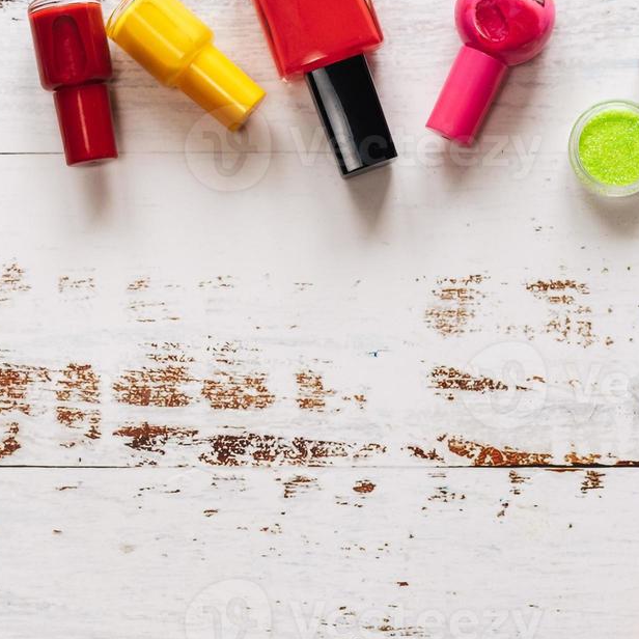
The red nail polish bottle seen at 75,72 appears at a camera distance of 43.3 centimeters.
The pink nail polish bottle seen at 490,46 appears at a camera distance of 43.7 centimeters.
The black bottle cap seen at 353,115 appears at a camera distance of 44.2 centimeters.
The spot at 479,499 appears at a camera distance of 45.6 centimeters.
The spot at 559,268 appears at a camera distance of 45.6 centimeters.
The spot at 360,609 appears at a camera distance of 45.6 centimeters.
